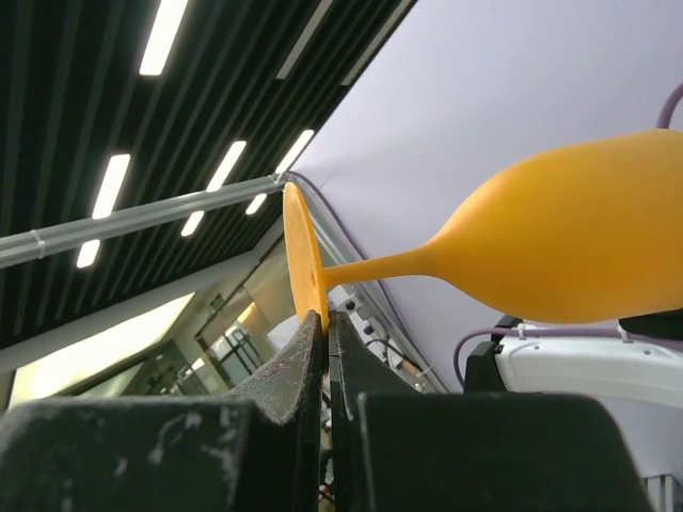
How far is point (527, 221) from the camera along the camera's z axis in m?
0.142

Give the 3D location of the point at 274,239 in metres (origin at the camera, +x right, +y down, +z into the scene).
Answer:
(-0.738, -0.222, 4.644)

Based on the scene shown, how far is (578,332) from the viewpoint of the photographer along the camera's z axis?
39.5cm

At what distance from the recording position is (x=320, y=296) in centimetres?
13.5

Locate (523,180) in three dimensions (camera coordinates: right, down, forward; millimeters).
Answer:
(65, -28, 149)

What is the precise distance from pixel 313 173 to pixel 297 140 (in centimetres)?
269.6

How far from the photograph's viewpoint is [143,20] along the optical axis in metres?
1.821

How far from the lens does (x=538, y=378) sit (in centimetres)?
42.1

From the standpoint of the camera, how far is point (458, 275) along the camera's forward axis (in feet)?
0.504

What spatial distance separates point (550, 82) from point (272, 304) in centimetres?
437.1

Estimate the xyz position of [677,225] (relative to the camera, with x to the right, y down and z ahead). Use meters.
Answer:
(0.109, -0.011, 0.134)

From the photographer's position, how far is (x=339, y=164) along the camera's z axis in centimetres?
93.4

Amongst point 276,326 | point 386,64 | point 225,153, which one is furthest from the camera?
point 276,326

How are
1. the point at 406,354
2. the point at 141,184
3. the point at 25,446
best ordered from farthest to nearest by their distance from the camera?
1. the point at 141,184
2. the point at 406,354
3. the point at 25,446

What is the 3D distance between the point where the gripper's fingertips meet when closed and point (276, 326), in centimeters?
455.9

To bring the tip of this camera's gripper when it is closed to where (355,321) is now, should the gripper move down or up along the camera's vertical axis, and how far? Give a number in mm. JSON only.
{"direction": "down", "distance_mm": 131}

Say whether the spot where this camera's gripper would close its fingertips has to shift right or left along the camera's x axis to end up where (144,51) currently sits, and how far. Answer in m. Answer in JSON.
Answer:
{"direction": "left", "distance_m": 0.871}

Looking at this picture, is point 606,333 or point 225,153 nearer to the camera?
point 606,333

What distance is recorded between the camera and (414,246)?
0.883m

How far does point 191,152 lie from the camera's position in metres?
2.745

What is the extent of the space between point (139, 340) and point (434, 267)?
201.90 inches

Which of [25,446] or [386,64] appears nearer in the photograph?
[25,446]

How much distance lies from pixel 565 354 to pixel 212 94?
2507 millimetres

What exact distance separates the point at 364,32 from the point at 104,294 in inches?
122.72

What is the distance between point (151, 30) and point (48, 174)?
38.14 inches

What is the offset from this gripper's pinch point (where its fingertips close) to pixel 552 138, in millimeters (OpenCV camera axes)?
(341, -214, 514)
